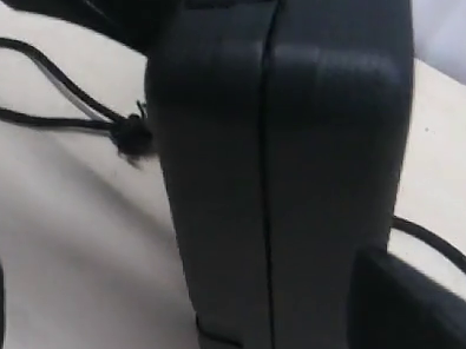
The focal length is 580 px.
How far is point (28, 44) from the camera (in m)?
0.432
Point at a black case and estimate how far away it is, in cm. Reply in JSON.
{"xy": [280, 70], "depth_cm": 12.8}
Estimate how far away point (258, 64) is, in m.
0.130
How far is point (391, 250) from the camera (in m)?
0.379
